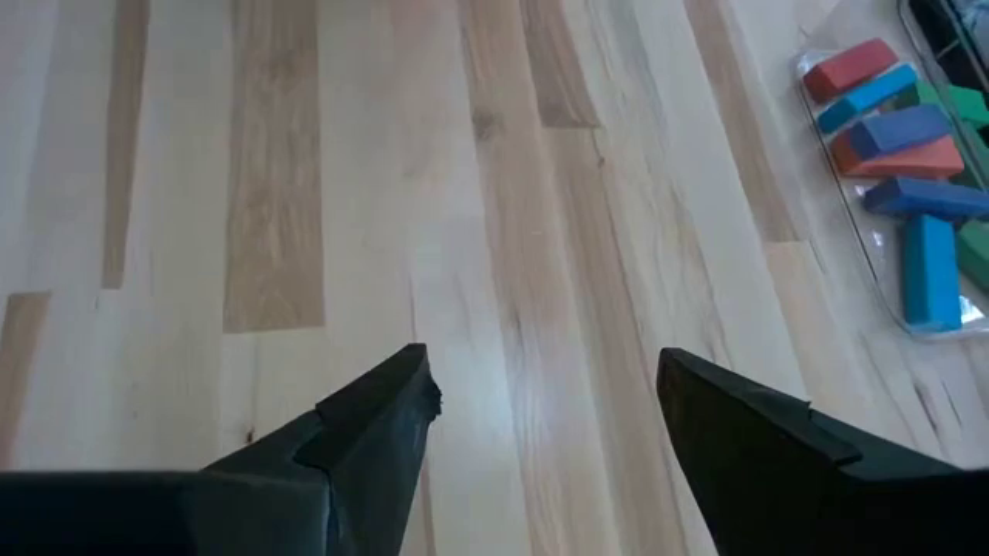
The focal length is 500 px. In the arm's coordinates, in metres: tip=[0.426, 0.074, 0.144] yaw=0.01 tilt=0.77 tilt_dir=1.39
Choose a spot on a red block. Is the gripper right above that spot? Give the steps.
Red block: at (853, 67)
Where the gripper would land: (473, 432)
Offset right in the picture: about 0.270 m
Offset up in the picture: about 0.257 m
Picture right, in the arm's axes = (cos(yaw), sin(yaw)) = (cos(0.01), sin(0.01)) = (1.000, 0.010)
Picture up, in the arm's axes = (-sin(yaw), cos(yaw)) = (-0.010, 1.000)
Move = offset right * picture right + offset up * picture up = 0.270 * (1.000, 0.010) + 0.257 * (-0.010, 1.000) = (0.267, 0.260) m
Goal = tip + move = (0.426, 0.074) + (0.267, 0.260) = (0.693, 0.334) m
Length of the move = sqrt(0.267^2 + 0.260^2) = 0.373 m
Lined up (within 0.02 m)? 0.373 >= 0.02, so no
